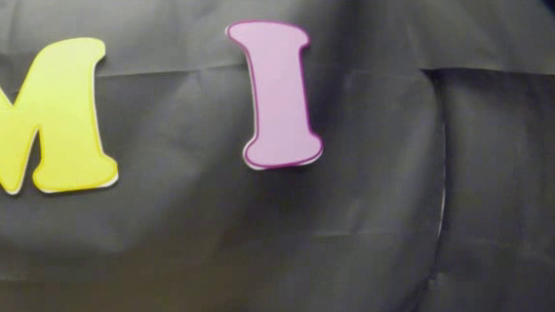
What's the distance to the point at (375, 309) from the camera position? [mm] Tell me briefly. 661 mm from the camera.
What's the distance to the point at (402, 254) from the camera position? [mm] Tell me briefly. 680 mm from the camera.
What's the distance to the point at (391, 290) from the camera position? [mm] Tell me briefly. 674 mm from the camera.
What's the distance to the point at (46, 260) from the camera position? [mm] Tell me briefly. 386 mm from the camera.
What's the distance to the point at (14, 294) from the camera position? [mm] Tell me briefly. 352 mm from the camera.
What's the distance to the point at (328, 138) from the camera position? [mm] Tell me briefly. 616 mm from the camera.
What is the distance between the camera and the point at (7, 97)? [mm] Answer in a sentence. Its depth is about 400 mm.
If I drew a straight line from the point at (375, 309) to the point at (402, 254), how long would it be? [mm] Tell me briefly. Estimated: 159 mm.
